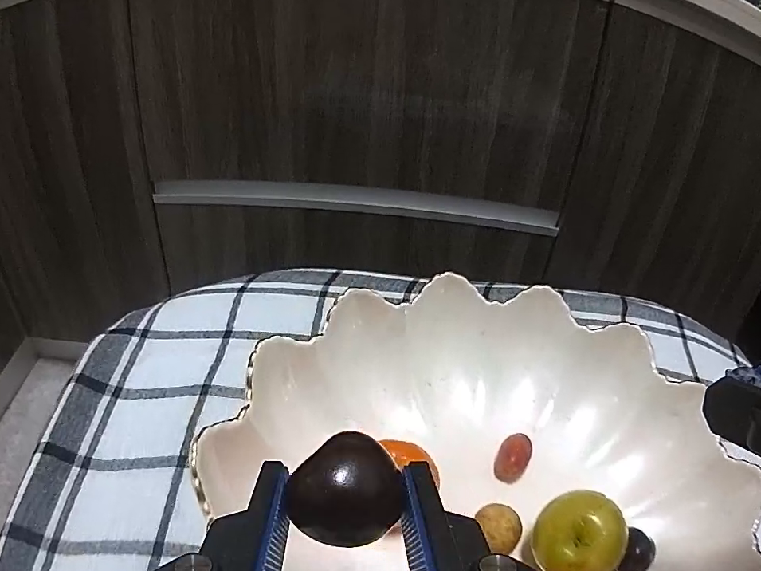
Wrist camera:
(1) If the photo is revealed on screen with a downward wipe, which of the metal handle or the green apple shows up first?
Solution: the metal handle
(2) A rangefinder aimed at the green apple accidentally measured the metal handle instead. Is the resulting reading for the green apple too high or too low?
Solution: too high
(3) If the camera's view of one object were obstructed by the other after lining them up, which would be getting obstructed, the dark brown plum or the green apple?
Solution: the green apple
(4) Moving a pointer rightward across the image, is the dark brown plum reached after the green apple?
Solution: no
(5) Which way, right or left, should you tell someone standing in front of the camera and facing it to turn so the green apple is straight ahead?
Solution: left
